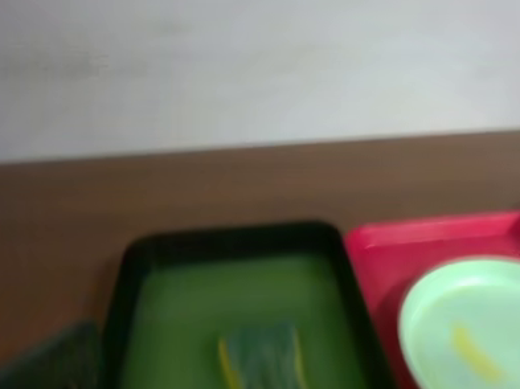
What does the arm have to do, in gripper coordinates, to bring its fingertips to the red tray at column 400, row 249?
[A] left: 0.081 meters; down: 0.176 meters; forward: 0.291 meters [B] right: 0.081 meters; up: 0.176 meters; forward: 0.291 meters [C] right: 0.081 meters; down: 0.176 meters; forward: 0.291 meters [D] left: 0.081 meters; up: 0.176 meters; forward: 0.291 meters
[C] right: 0.081 meters; down: 0.176 meters; forward: 0.291 meters
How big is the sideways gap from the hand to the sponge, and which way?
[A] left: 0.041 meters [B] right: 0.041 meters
[A] left: 0.041 meters
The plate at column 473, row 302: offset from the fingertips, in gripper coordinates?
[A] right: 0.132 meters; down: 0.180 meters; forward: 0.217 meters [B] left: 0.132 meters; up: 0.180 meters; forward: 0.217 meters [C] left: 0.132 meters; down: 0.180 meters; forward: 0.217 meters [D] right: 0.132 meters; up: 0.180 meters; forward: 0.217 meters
[A] right: 0.132 meters; down: 0.180 meters; forward: 0.217 meters
